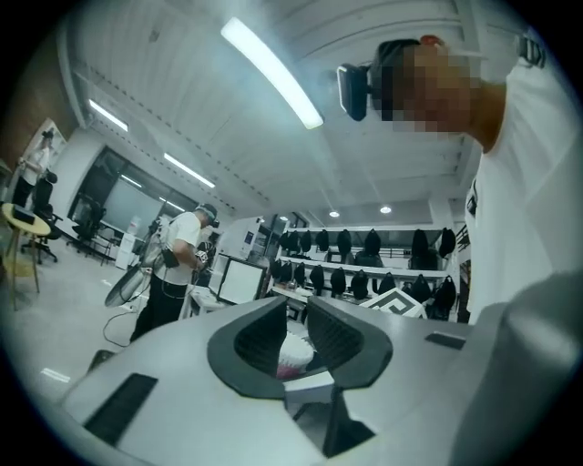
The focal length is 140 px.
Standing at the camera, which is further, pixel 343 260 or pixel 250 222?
pixel 250 222

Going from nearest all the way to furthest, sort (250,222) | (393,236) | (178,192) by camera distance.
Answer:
(393,236) < (178,192) < (250,222)

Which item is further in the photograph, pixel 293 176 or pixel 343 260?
pixel 293 176

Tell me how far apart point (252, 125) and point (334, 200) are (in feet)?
6.458

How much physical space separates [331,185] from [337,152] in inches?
26.97

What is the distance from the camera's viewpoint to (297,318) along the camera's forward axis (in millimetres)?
1554

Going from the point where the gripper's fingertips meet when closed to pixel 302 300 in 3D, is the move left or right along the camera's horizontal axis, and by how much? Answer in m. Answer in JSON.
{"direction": "right", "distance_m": 0.085}

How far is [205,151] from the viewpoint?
2146mm

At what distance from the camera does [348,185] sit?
219.4 cm

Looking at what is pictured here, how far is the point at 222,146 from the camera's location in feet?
6.549

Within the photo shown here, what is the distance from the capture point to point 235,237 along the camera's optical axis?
4562mm

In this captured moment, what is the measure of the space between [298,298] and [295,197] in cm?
213.6

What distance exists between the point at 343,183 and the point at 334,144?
2.480 feet

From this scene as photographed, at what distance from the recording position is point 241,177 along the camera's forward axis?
8.890ft

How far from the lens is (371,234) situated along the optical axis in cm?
122.5

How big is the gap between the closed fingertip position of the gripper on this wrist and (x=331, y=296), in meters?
1.518

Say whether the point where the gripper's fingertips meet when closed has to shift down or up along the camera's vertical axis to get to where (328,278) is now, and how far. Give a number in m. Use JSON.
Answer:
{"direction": "down", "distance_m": 0.541}

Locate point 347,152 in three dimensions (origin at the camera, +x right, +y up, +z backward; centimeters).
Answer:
(72.1, 107.0, -164.3)

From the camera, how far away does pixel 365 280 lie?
1087 mm

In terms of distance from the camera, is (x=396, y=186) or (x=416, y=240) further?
(x=396, y=186)

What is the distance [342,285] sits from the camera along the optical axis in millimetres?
1202

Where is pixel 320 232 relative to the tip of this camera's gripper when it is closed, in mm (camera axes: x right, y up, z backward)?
(295, 38, -1475)

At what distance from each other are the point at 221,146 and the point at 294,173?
53.74 inches

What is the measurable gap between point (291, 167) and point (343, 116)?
3.766 feet

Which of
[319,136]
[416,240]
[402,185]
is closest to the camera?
[416,240]

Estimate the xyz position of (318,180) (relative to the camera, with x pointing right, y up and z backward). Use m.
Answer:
(0.421, 0.886, -2.298)

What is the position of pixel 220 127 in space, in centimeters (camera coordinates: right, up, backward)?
(-110.1, 155.7, -162.9)
